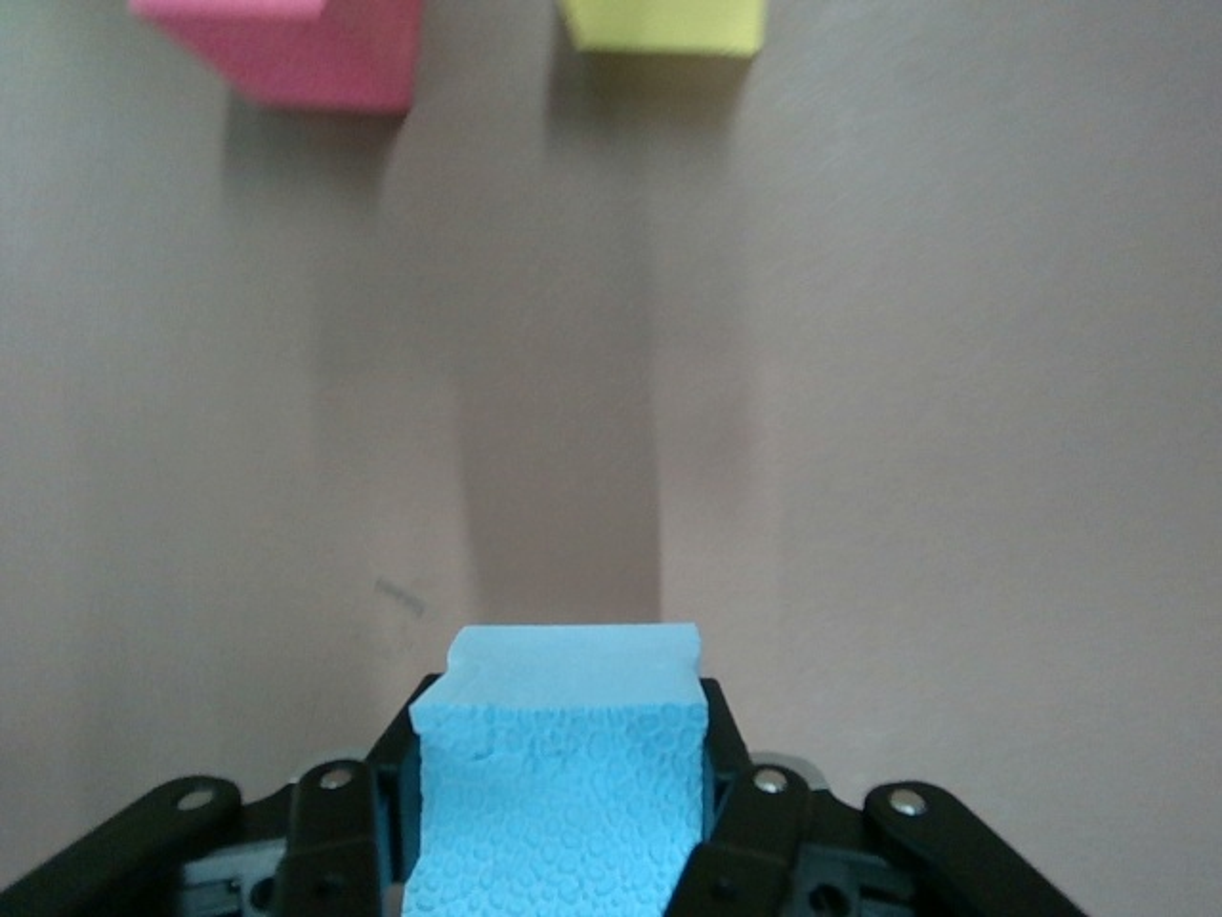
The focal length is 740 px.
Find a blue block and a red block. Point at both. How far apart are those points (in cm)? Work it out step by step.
Blue block: at (554, 774), depth ≈ 13.0 cm
Red block: at (287, 50), depth ≈ 21.7 cm
Gap in the image plane ≈ 19.7 cm
Depth gap = 21.7 - 13.0 = 8.7 cm
Distance = sqrt(gap in the image plane^2 + depth gap^2) = sqrt(19.7^2 + 8.7^2) = 21.5 cm
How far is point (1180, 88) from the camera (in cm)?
22.4
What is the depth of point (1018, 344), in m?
0.231
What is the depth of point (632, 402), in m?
0.248
